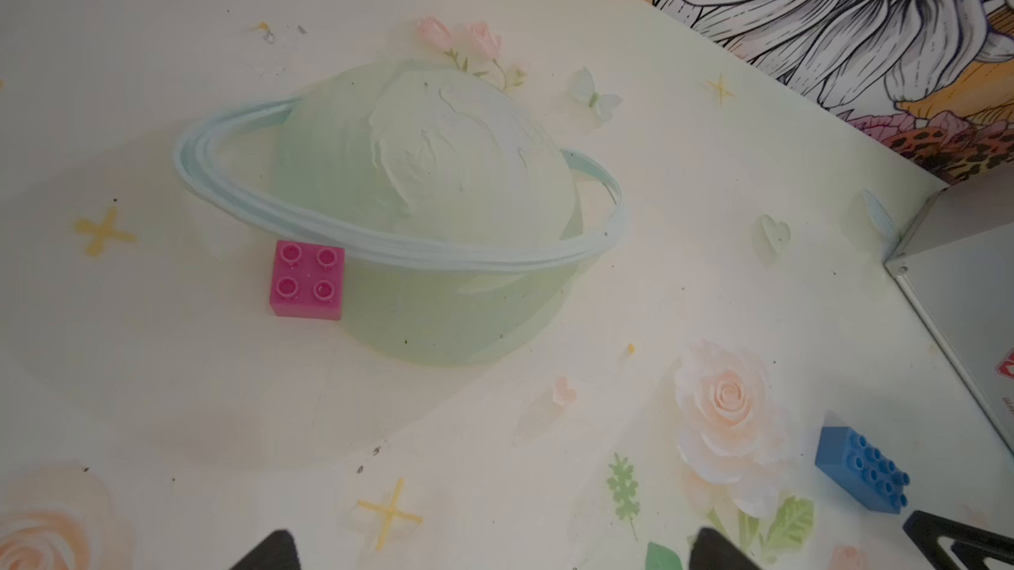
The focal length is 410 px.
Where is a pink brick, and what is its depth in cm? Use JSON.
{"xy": [307, 265], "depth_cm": 20.0}
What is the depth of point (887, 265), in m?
0.399
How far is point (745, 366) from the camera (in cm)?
31.0
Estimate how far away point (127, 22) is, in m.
0.218
